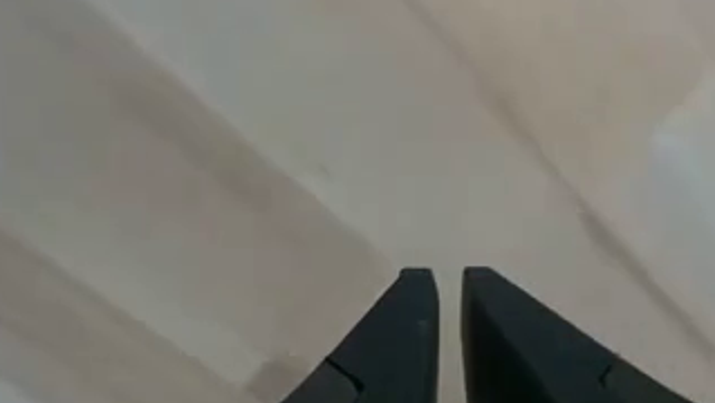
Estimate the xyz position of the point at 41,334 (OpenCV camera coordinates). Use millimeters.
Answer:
(-65, 27, 154)

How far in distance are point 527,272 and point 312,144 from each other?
6.4 cm

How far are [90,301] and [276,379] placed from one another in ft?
0.148

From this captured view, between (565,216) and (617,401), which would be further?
(565,216)

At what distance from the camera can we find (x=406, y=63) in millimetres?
155

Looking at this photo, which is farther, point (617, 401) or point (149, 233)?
point (149, 233)

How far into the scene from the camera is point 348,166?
159 mm

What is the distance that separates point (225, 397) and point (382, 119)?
7.3 centimetres

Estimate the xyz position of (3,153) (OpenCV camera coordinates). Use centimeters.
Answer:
(-6.7, -0.9, 14.1)

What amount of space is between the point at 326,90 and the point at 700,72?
0.092 meters

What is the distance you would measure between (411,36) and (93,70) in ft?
0.209

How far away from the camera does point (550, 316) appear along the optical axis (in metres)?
0.086

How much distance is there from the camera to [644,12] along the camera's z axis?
164 mm

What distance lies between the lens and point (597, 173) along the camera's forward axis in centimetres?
17.4

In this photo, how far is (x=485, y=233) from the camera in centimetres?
17.2

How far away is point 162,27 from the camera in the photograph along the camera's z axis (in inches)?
5.53

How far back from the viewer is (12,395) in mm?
156

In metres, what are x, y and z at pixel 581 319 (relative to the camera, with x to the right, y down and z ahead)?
(0.058, 0.030, 0.186)

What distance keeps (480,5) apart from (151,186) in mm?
79

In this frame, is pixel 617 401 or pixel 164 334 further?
pixel 164 334

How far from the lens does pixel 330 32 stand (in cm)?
14.9
